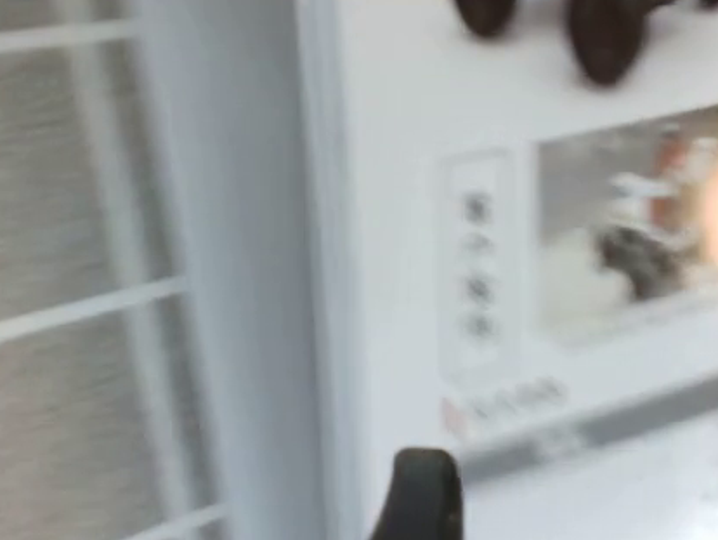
What is the distance between the camera and the spot at x=443, y=447? I need it in inches. Answer in a sentence.
Answer:
The distance from the camera to the spot at x=443, y=447 is 8.0 inches.
Estimate depth: the spot at x=118, y=502. I need it in inches. Answer in a sentence.
Answer:
The range from the camera to the spot at x=118, y=502 is 7.0 inches.
depth of the spot at x=448, y=407
I need it in inches. Answer in a sentence.
Answer:
From where the picture was taken, the spot at x=448, y=407 is about 7.9 inches away.
